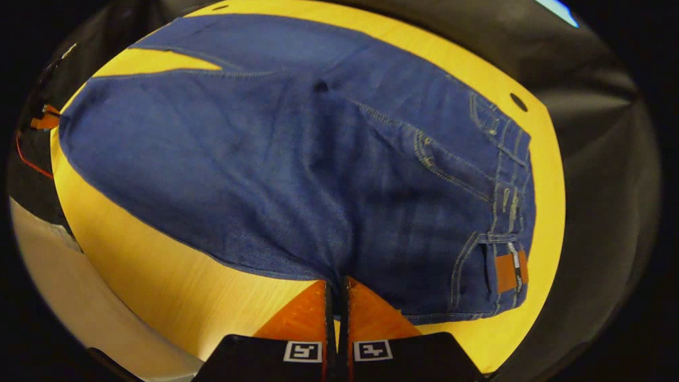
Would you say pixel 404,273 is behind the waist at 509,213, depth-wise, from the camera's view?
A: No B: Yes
A
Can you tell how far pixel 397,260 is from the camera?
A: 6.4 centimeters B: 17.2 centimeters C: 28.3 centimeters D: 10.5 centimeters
B
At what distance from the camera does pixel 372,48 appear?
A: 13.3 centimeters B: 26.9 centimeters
B
